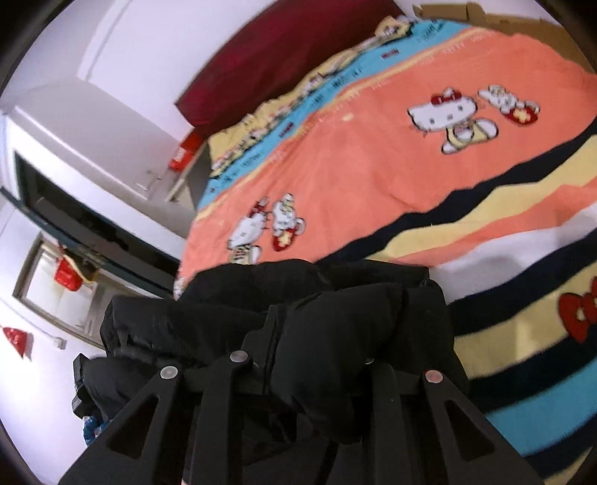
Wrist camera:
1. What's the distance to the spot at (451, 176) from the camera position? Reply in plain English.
It's about 0.243 m away.
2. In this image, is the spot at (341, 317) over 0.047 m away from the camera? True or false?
true
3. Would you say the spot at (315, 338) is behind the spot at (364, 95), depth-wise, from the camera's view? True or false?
false
